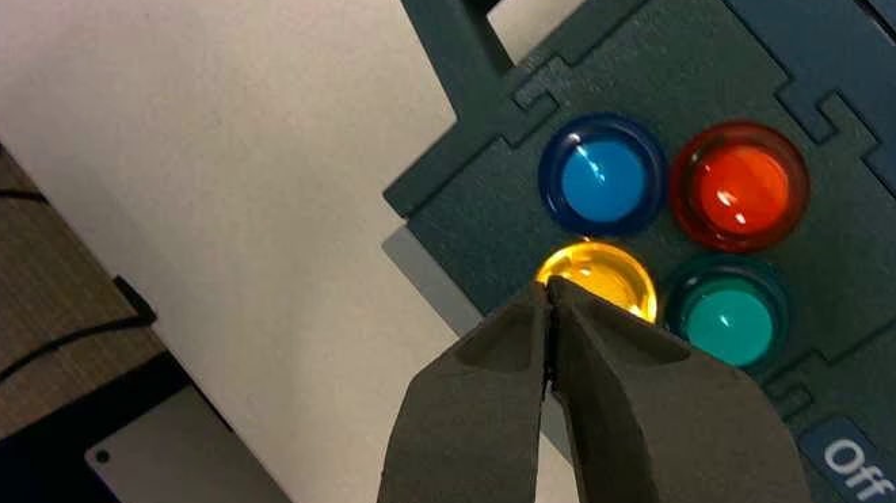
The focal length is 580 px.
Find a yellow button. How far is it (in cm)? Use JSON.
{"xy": [599, 266], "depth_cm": 14.9}
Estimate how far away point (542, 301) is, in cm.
12.0
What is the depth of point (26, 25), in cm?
27.7
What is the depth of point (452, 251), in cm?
16.0
